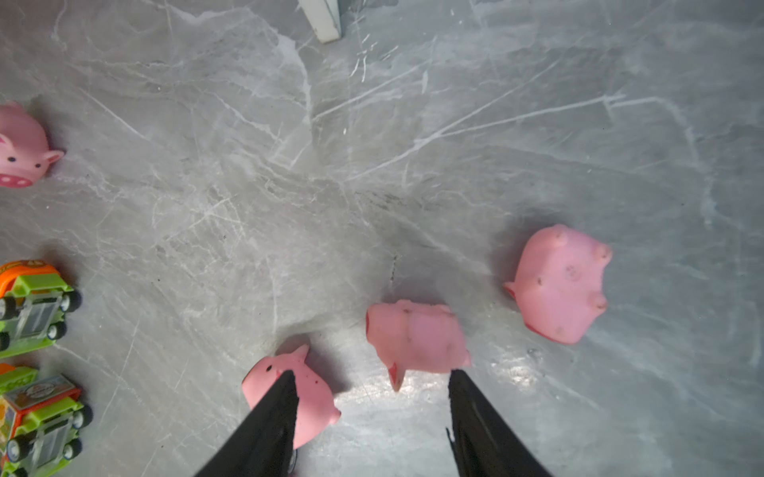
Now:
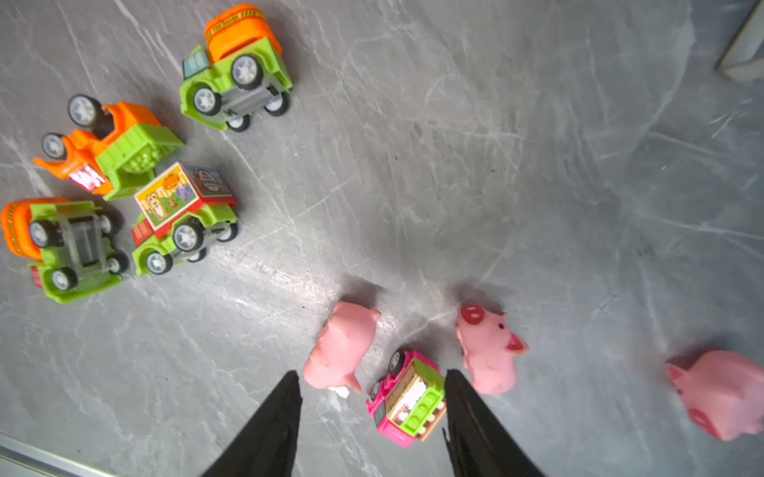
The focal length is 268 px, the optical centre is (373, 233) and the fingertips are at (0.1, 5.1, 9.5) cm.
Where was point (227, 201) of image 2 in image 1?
[67, 395]
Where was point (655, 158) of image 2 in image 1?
[333, 130]
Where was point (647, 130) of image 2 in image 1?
[310, 119]
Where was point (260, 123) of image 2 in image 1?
[71, 321]
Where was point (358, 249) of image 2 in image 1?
[173, 368]
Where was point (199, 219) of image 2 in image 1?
[25, 428]
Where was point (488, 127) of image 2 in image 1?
[202, 210]
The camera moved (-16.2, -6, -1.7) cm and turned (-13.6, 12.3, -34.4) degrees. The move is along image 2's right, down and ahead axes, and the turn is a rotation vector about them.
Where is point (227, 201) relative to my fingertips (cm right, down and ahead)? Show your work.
Match in image 1: (67, 395)
Lens distortion: small
Without the rotation = (67, 395) rotated by (13.6, -12.3, 34.4) degrees = (-133, 87)
Shift in x = -133 - 227 = -360 px
Pixels from centre = -133 - 373 = -506 px
Depth = (focal length · move right - pixels from centre · move ahead) / shift = (268 · (-16.2) - (-506) · (-1.7)) / (-360) = (-4341.6 - 860.2) / (-360) = -5201.8 / (-360) = 14.4 cm
Right of the camera = (x - centre x) · depth / focal length = (227 - 373) · 14.4 / 268 = -7.8 cm
Down from the camera = (y - centre y) · depth / focal length = (201 - 233) · 14.4 / 268 = -1.7 cm
Offset = (right, down, depth) - fingertips = (-7.8, -1.7, 14.4) - (0.1, 5.1, 9.5) = (-7.9, -6.8, 4.9) cm
Would closing now pinch that exact spot? no
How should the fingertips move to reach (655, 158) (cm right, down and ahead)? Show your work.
Match in image 1: (333, 130)
Lens distortion: small
Without the rotation = (333, 130) rotated by (13.6, -12.3, 34.4) degrees = (364, 22)
Shift in x = 364 - 655 = -291 px
Pixels from centre = 364 - 373 = -9 px
Depth = (focal length · move right - pixels from centre · move ahead) / shift = (268 · (-16.2) - (-9) · (-1.7)) / (-291) = (-4341.6 - 15.3) / (-291) = -4356.9 / (-291) = 15.0 cm
Right of the camera ≈ 15.9 cm
Down from the camera ≈ -3.9 cm
Offset = (right, down, depth) - fingertips = (15.9, -3.9, 15.0) - (0.1, 5.1, 9.5) = (15.8, -9.0, 5.5) cm
Would closing now pinch that exact spot? no
